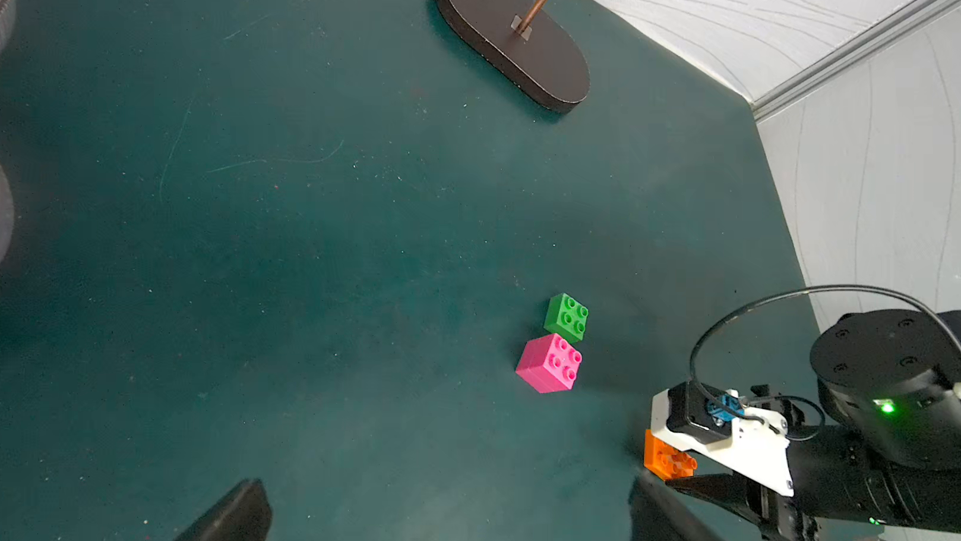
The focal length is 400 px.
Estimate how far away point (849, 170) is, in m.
0.640
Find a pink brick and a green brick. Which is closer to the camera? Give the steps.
Pink brick: pixel (550, 359), depth ≈ 31.3 cm
Green brick: pixel (566, 315), depth ≈ 35.8 cm
Comparison: 31.3 < 35.8
Closer to the camera: pink brick
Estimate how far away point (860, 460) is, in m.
0.255
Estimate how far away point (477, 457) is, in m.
0.301
